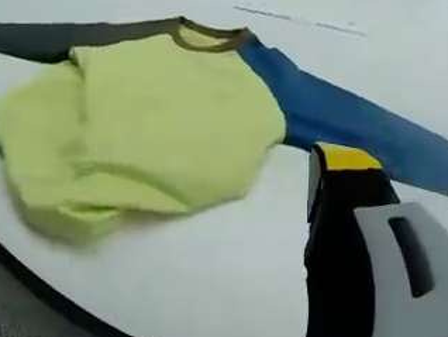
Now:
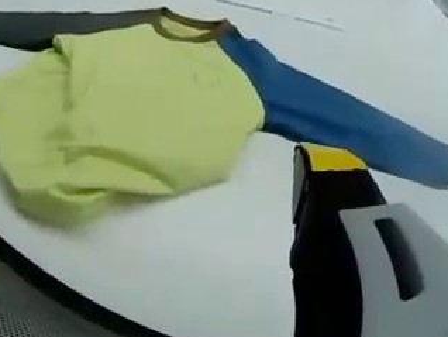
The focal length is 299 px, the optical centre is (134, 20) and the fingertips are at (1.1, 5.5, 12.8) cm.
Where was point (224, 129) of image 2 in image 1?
[243, 141]
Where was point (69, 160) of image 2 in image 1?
[80, 175]
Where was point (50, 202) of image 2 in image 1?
[59, 219]
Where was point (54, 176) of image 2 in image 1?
[64, 193]
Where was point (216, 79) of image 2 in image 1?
[235, 90]
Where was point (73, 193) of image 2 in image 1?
[84, 211]
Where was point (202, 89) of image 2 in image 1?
[220, 100]
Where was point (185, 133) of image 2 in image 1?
[202, 148]
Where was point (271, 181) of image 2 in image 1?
[289, 195]
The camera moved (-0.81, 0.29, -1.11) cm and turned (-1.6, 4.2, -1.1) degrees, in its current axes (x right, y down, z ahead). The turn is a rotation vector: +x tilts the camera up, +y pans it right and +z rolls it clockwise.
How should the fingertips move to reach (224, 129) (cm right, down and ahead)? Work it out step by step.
Same point in image 1: (243, 141)
Lens distortion: too large to triangulate
Depth by eye ≈ 29.2 cm
Right of the camera ≈ 9.5 cm
Down from the camera ≈ 11.5 cm
Offset = (right, down, depth) - fingertips = (9.5, 11.5, 29.2) - (1.1, 5.5, 12.8) = (8.4, 6.0, 16.4) cm
Would closing now pinch that exact spot? no
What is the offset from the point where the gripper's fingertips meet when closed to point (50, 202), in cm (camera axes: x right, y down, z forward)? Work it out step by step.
Same point in image 1: (59, 219)
Lens distortion: large, but it mostly cancels out here
Corrected for the turn = (59, 219) rotated by (1.6, -4.2, 1.1) degrees = (33, 210)
Disparity in x = 33 - 50 = -17 px
Pixels from centre = 33 - 134 = -101 px
Depth = (focal length × move right - pixels from centre × move ahead) / disparity = (299 × (-0.81) - (-101) × (-1.11)) / (-17) = (-242.19 - 112.11) / (-17) = -354.3 / (-17) = 20.8 cm
Right of the camera ≈ -7.0 cm
Down from the camera ≈ 15.1 cm
Offset = (right, down, depth) - fingertips = (-7.0, 15.1, 20.8) - (1.1, 5.5, 12.8) = (-8.1, 9.6, 8.0) cm
Would closing now pinch that exact spot? no
